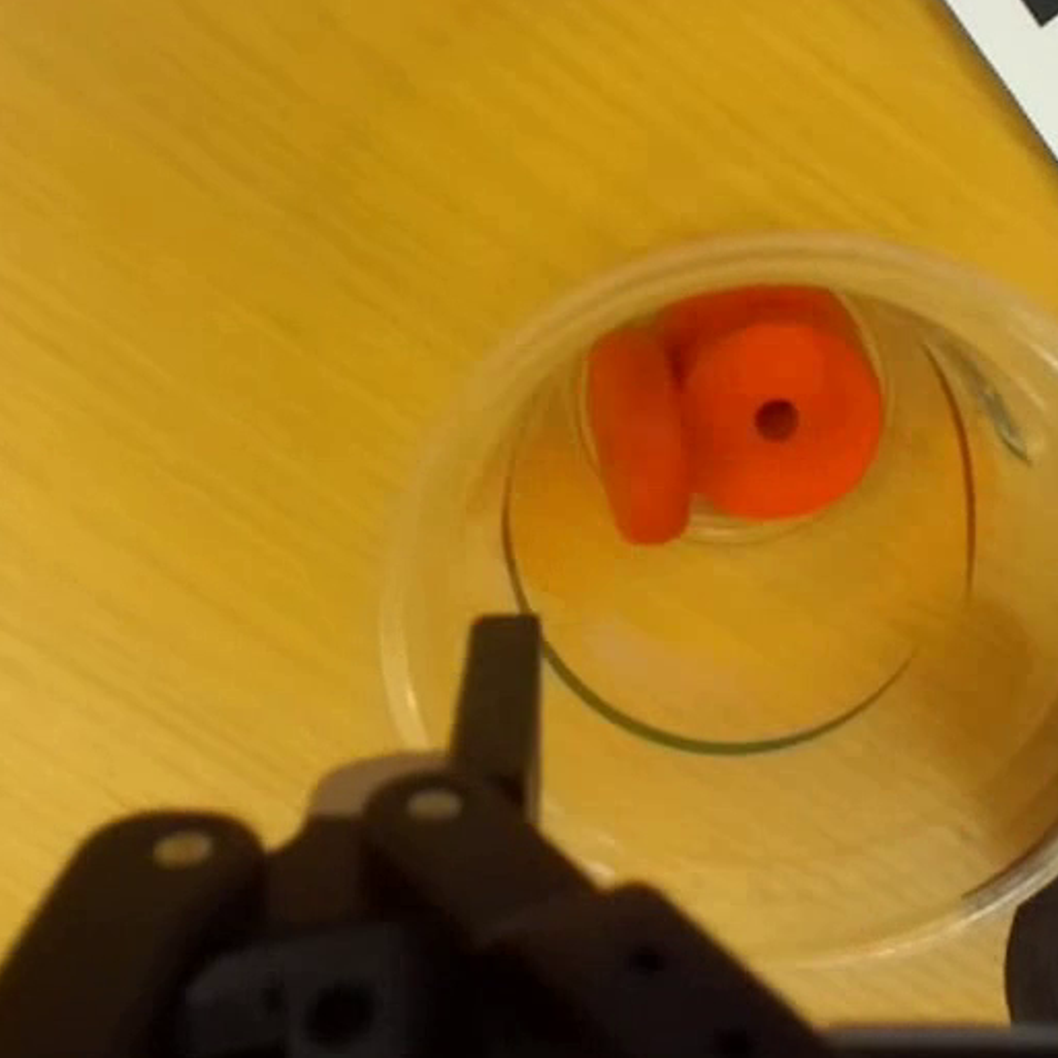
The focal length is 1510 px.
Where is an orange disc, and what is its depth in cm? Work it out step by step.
Location: (778, 380)
Endpoints: (769, 320), (797, 516)
Apparent size = sqrt((797 - 769)^2 + (516 - 320)^2) = 198 px
Physical size: about 3.6 cm
Distance = focal length * physical size / apparent size = 1510 * 3.6 / 198 = 27.5 cm
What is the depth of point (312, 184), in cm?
27.1
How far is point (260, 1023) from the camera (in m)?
0.112
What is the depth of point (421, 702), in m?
0.186
